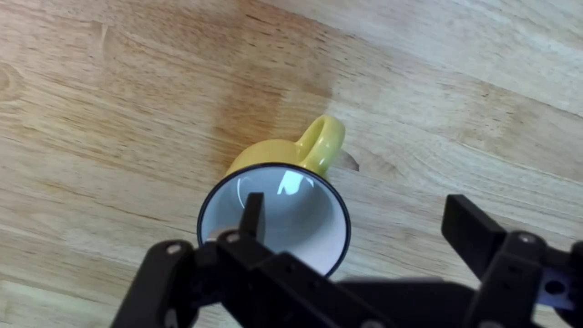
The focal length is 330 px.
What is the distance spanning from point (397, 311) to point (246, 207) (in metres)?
0.073

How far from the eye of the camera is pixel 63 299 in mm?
324

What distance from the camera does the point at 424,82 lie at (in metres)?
0.268

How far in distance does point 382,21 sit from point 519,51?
112 mm

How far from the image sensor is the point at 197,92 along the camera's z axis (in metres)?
0.265

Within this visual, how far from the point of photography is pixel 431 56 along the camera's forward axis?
0.261 metres

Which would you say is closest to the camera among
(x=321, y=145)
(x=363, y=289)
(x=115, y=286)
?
(x=363, y=289)

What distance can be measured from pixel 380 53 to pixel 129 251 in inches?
11.02

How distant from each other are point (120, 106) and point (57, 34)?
66 millimetres

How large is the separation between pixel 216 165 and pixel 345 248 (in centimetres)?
13.4

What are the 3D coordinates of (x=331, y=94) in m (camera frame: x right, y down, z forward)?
(0.030, -0.058, 0.269)

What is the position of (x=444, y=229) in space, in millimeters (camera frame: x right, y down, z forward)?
(72, 30, 160)

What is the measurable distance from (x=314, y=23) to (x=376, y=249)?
0.207m

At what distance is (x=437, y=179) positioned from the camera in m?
0.294

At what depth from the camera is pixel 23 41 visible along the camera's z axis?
0.251 metres

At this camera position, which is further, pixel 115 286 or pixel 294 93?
pixel 115 286

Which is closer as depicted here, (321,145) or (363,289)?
(363,289)

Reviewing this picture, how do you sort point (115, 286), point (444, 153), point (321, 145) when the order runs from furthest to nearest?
point (115, 286), point (444, 153), point (321, 145)

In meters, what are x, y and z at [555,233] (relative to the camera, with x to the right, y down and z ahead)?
(0.246, 0.064, 0.315)

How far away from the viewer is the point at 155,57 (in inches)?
10.10

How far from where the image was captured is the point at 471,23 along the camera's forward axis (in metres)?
0.255

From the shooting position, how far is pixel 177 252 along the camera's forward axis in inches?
4.10

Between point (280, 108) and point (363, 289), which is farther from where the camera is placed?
point (280, 108)
